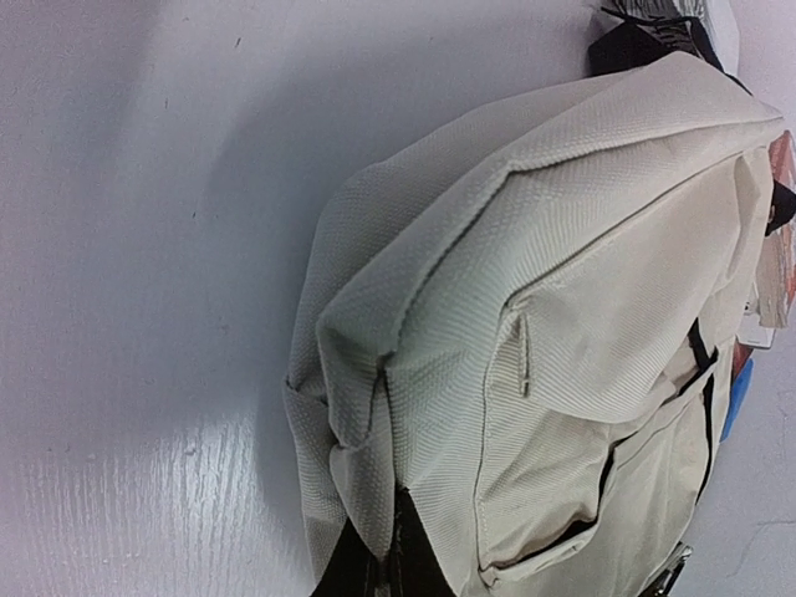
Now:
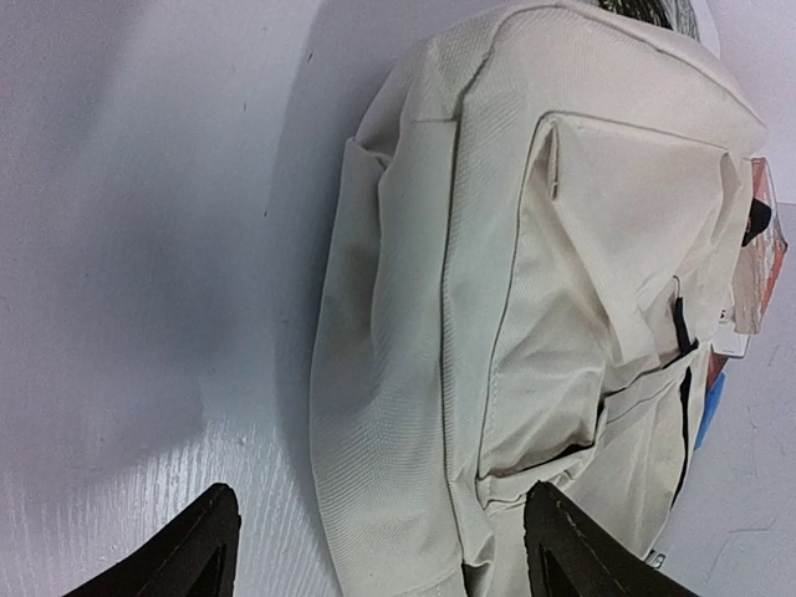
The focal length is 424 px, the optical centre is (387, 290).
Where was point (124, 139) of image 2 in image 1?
[47, 152]
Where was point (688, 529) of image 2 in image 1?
[715, 520]
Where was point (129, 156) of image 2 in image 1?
[53, 168]
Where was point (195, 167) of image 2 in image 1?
[119, 173]
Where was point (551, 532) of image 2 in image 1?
on the gripper
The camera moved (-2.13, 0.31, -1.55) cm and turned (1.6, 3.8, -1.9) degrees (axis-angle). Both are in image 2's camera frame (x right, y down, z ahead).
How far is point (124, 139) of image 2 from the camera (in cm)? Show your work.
In image 1: (47, 152)
Lens distortion: too large to triangulate
Depth by eye ≈ 8.8 cm
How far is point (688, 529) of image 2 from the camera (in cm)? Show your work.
In image 1: (715, 520)
Lens distortion: too large to triangulate
Depth by eye ≈ 59.5 cm
